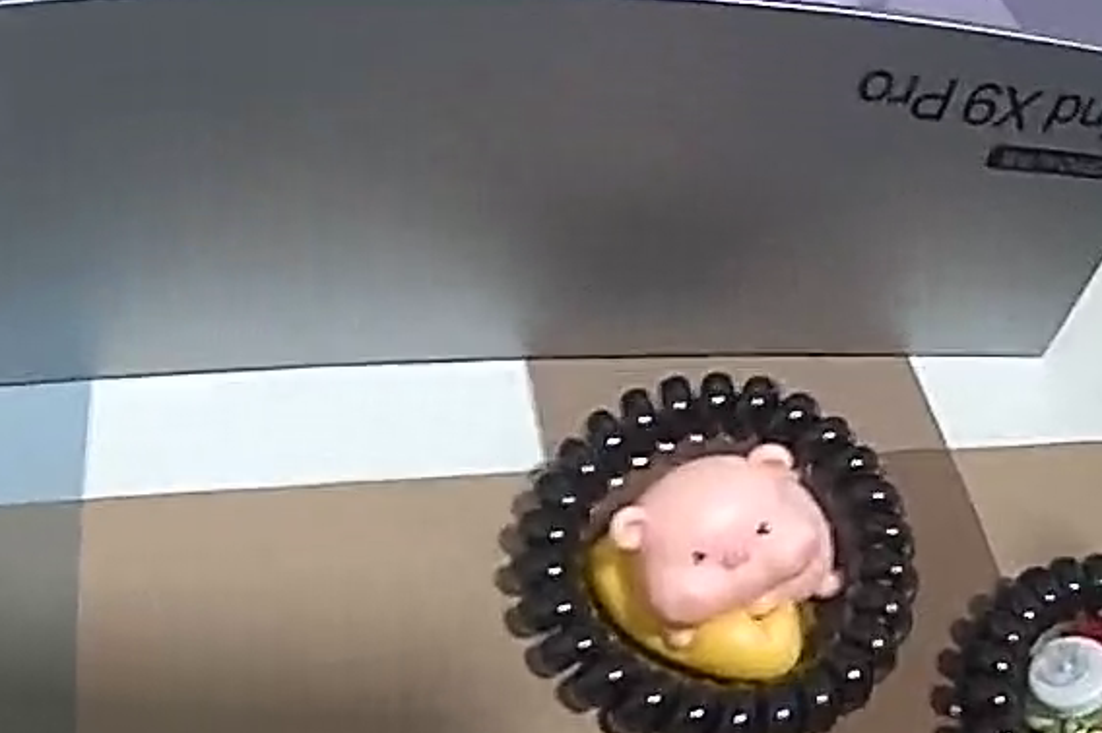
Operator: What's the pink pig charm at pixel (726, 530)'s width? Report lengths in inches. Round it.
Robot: 1 in
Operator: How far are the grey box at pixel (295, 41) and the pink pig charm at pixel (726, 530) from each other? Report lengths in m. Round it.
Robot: 0.07 m
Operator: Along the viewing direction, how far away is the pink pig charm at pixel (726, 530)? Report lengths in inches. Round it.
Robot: 5 in
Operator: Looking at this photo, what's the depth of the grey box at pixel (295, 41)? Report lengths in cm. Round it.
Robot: 12 cm
